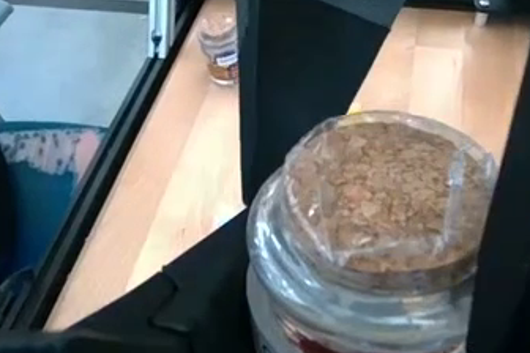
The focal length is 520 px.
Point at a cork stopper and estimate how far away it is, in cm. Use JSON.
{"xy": [388, 172], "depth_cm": 8.2}
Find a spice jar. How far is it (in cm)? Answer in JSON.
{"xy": [216, 27], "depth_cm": 45.3}
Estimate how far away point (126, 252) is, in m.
0.394
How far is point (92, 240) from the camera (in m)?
0.403
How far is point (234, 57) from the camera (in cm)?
47.0
